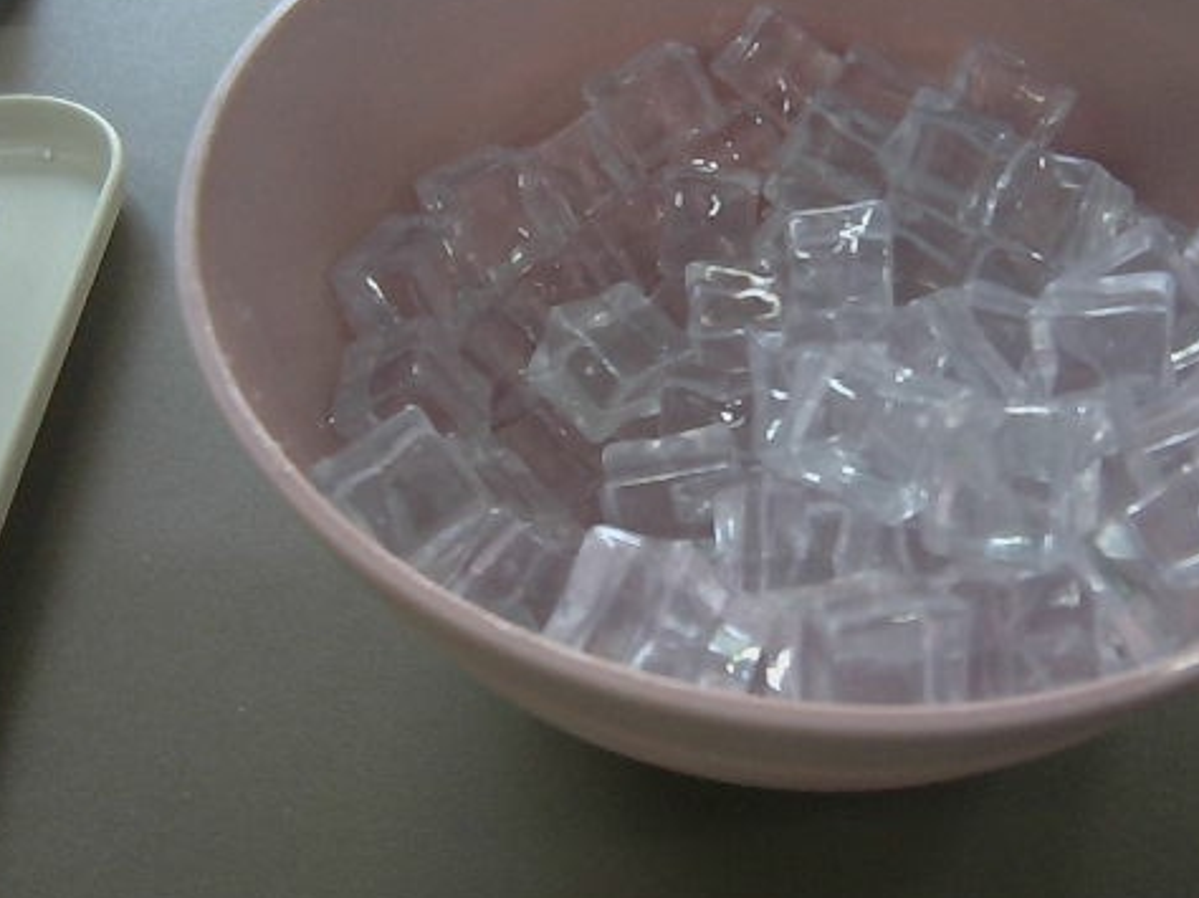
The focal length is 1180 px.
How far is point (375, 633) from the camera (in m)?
0.239
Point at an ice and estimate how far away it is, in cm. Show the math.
Location: (608, 347)
Opposite edges: (559, 411), (654, 309)
Span in pixels = √((654 - 559)² + (411 - 309)²) = 139 px
True span ≈ 2.9 cm
Depth = focal length × true span / span in pixels = 1180 × 2.9 / 139 = 24.6 cm
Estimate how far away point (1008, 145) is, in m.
0.236
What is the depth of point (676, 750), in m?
0.155
